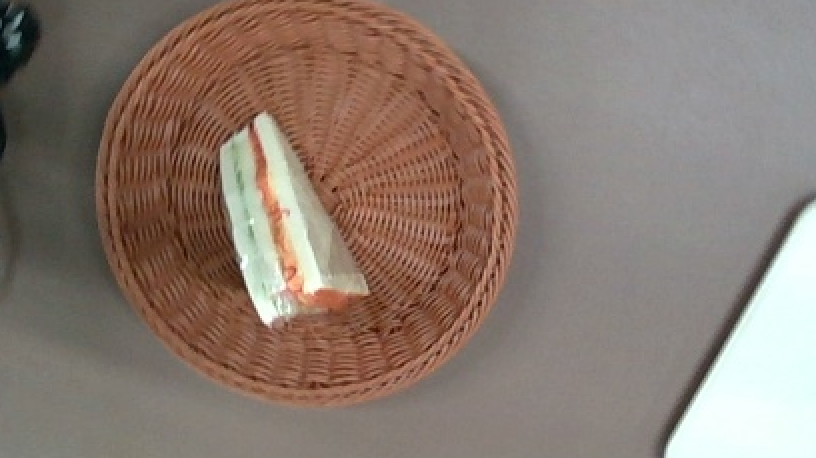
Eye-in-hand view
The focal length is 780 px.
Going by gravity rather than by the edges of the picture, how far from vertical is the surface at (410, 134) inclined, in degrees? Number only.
86
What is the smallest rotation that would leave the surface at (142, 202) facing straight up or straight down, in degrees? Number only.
58
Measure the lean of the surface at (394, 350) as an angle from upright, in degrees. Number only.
33
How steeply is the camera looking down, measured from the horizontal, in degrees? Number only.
77
